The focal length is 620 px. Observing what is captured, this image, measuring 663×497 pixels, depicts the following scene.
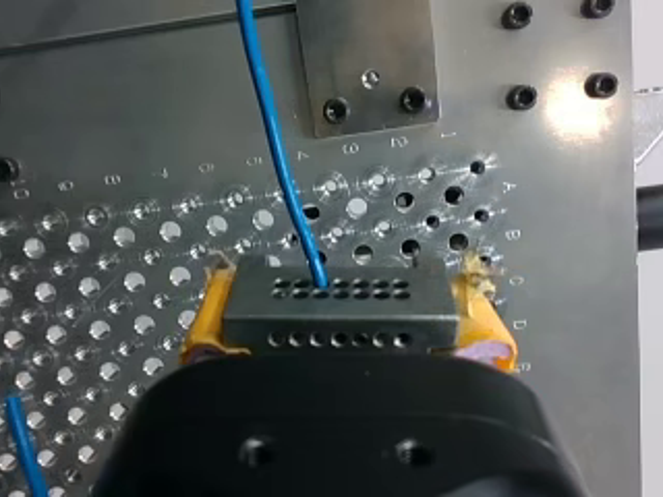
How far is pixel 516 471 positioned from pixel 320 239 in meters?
0.20

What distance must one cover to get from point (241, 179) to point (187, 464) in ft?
0.65

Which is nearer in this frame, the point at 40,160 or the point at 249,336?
the point at 249,336

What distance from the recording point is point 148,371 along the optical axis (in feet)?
0.93

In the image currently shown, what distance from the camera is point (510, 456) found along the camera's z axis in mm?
71

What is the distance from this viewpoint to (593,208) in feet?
0.84

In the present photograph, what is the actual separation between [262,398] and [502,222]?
7.79 inches

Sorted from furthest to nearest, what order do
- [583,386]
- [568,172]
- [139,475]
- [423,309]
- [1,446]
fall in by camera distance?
[1,446], [583,386], [568,172], [423,309], [139,475]

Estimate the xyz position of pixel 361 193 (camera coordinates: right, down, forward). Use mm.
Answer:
(13, -23, 259)

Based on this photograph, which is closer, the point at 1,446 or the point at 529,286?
the point at 529,286

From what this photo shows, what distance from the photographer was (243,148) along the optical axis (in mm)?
257

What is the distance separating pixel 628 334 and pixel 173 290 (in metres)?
0.20

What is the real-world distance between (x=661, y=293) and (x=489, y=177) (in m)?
0.12

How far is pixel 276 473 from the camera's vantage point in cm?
7.0

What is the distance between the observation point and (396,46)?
0.793ft

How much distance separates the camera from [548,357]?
27.1 centimetres

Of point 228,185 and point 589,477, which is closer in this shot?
point 228,185

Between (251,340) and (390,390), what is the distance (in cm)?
4.1

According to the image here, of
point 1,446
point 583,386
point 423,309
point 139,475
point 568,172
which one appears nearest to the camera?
point 139,475

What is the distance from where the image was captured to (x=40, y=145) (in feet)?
0.86

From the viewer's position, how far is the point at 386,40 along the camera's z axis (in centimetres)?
24.2

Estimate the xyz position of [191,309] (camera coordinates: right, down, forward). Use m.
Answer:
(-0.062, 0.027, 0.275)

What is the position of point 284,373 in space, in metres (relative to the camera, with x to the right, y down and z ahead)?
(-0.006, 0.017, 0.085)
